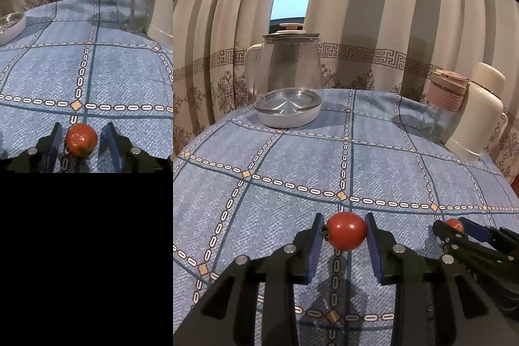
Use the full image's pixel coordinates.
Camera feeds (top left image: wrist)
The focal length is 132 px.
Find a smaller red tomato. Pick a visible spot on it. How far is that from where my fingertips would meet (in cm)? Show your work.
Where the fingertips would meet: pixel (83, 129), depth ≈ 12.9 cm
Smaller red tomato: pixel (82, 141), depth ≈ 9.9 cm
Forward = object depth − fingertip depth = 9.9 − 12.9 = -3.0 cm
Right of the fingertips ≈ -0.1 cm
Down from the fingertips ≈ 0.2 cm
Distance = √(forward² + right² + down²) = √((-3.0)² + (-0.1)² + 0.2²) = 3.0 cm
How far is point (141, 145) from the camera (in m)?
0.109
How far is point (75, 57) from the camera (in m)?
0.196
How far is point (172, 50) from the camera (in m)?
0.202
